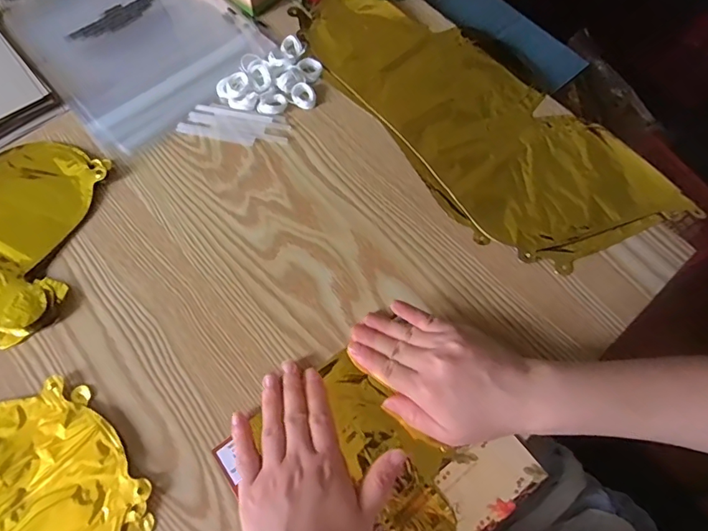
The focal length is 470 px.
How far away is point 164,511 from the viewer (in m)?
0.35

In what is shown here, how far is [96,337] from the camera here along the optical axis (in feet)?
1.28

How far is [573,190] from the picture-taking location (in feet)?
1.51

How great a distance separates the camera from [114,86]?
48.6 centimetres

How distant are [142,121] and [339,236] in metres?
0.24

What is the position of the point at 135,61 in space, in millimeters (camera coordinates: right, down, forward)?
(-240, -226, 500)

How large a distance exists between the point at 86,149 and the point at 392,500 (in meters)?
0.42

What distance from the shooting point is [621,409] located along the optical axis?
0.34 m

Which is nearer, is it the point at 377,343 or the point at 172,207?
the point at 377,343

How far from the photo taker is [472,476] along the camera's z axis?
0.36 m

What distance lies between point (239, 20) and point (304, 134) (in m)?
0.18

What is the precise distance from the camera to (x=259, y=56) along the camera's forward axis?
0.50 m

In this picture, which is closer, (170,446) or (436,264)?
(170,446)

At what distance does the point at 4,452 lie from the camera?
0.35 metres

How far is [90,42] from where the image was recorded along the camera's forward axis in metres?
0.51

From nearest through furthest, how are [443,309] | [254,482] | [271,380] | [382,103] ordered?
[254,482]
[271,380]
[443,309]
[382,103]

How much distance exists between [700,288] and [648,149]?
27.0 centimetres

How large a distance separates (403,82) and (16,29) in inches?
17.19

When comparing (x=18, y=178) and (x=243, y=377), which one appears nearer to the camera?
(x=243, y=377)

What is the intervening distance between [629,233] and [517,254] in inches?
4.65

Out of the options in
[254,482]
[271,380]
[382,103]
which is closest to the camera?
[254,482]

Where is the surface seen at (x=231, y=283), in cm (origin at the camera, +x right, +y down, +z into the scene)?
(-10.9, 1.5, 41.4)

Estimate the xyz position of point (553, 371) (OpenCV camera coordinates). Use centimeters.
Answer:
(14.4, 7.6, 34.7)
